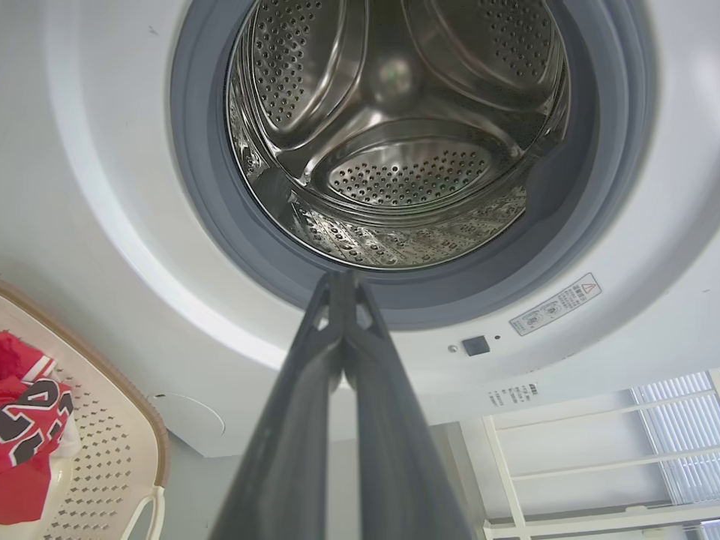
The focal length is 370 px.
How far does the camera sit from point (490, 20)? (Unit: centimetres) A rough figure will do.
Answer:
51 cm
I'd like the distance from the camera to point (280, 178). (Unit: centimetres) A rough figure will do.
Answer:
68 cm
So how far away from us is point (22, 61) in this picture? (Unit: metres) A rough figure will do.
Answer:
0.24 m
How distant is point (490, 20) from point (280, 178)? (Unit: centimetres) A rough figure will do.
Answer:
41 cm
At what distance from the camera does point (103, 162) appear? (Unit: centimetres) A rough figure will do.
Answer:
30 cm
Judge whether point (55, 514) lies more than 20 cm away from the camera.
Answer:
yes
